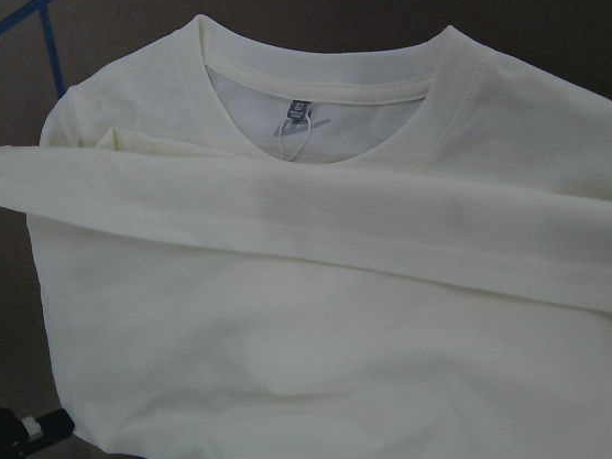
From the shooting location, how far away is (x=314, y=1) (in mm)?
299

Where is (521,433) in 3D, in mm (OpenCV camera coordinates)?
(112, 106, 260)

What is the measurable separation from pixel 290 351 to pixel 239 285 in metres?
0.056

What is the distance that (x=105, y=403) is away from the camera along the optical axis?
0.417 metres

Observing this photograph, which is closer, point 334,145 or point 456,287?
point 456,287

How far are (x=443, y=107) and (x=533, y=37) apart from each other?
2.09 inches

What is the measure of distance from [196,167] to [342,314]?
0.457 feet

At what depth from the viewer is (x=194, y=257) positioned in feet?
1.168

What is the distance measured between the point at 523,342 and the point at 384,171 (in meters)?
0.118

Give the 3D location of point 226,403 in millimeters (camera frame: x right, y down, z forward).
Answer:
(-55, 120, 353)

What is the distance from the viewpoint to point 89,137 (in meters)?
0.389

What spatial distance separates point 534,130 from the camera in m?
0.248

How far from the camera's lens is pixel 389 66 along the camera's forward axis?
0.281 m

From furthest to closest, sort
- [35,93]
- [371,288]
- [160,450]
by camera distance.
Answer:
[35,93] > [160,450] > [371,288]

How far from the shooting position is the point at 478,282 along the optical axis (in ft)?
0.879

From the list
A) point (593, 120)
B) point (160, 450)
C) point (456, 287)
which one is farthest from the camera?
point (160, 450)

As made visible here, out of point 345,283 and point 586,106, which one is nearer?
point 586,106

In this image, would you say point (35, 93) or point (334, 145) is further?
point (35, 93)

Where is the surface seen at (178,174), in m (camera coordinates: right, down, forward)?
(-0.087, -0.038, 0.353)

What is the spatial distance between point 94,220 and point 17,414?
0.240 m

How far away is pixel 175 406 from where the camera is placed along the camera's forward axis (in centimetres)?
37.7

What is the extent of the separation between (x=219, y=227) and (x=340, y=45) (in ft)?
0.461

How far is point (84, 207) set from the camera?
0.398 m
